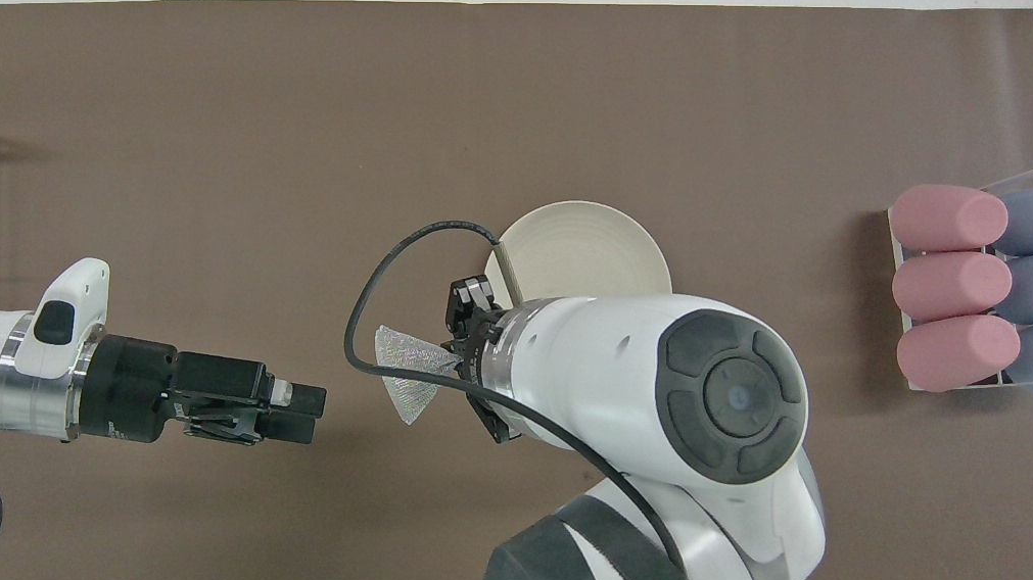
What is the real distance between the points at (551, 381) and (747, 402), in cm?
9.2
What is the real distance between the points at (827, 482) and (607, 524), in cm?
64.5
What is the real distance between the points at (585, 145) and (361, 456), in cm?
47.4
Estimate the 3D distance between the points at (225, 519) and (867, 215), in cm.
86.9
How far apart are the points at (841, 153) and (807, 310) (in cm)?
20.8
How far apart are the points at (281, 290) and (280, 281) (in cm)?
1.2
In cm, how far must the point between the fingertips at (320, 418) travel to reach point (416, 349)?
9.3
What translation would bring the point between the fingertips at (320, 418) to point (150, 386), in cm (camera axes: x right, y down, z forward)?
-10.8, -3.2, -5.8
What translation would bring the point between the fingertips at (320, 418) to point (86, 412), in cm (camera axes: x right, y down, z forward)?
-15.0, -1.5, -6.4
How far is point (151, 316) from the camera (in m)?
0.850
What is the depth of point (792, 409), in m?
0.283
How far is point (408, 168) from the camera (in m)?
0.880
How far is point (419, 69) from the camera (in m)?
0.888
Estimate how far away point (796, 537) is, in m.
0.317
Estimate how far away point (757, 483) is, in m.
0.279
